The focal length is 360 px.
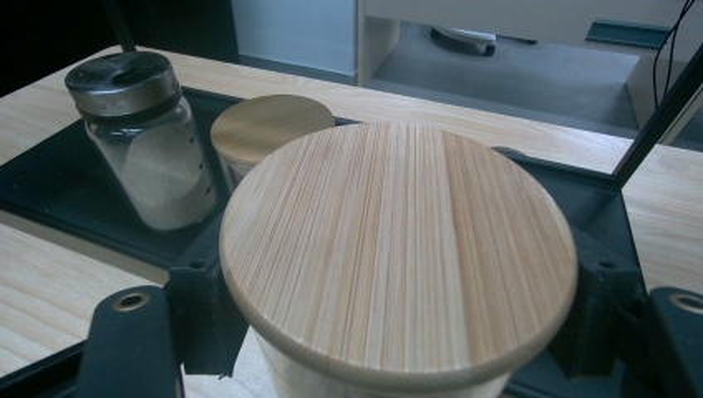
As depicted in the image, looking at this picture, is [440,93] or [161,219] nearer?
[161,219]

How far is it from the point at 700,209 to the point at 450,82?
154.3 cm

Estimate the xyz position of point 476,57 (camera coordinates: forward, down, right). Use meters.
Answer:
(1.903, -0.751, 0.665)

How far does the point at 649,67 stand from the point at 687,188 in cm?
165.3

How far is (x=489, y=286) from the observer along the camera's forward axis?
6.2 centimetres

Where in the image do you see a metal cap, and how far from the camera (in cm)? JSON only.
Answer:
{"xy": [128, 90], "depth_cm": 17.9}

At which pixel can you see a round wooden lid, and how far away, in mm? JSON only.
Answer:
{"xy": [398, 249], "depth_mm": 67}

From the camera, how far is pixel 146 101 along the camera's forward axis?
0.607 ft

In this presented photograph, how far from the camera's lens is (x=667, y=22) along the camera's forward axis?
1076mm

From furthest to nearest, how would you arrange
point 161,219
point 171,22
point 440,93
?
point 440,93 > point 171,22 > point 161,219

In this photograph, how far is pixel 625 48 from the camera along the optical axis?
1.159 metres

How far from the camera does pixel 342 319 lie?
0.186 ft

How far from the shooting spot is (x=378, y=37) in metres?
1.689

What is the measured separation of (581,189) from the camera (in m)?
0.286

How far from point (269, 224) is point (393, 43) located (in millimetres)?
2070

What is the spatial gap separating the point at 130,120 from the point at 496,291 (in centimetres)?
19.8

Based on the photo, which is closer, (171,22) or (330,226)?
(330,226)

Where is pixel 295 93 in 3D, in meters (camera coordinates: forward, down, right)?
(0.401, -0.117, -0.061)

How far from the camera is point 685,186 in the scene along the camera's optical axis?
295 millimetres
